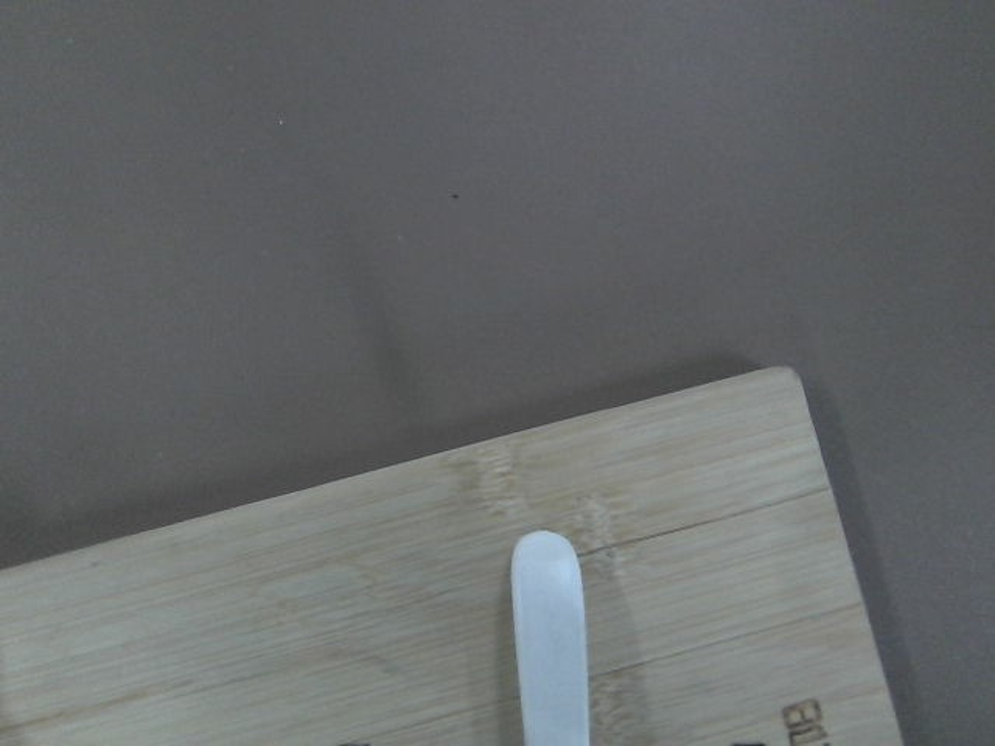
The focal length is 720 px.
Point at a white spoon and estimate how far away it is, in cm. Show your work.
Pixel: (548, 591)
Endpoints: (517, 642), (585, 637)
Size in the image = √((585 − 517)² + (642 − 637)²) = 68 px
Actual size ≈ 1.6 cm
Distance = focal length × actual size / size in the image = 720 × 1.6 / 68 = 16.9 cm
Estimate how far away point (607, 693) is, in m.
0.184
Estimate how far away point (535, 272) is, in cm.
20.5
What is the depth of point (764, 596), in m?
0.186
